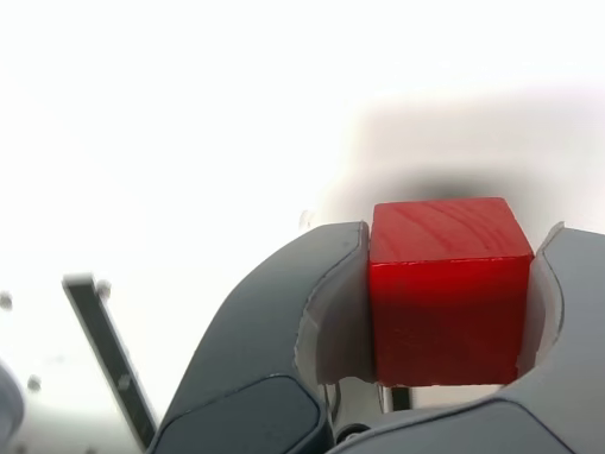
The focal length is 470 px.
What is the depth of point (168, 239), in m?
0.269
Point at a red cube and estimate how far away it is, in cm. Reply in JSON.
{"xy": [449, 260], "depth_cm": 10.7}
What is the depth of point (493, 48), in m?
0.224
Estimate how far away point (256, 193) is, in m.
0.257
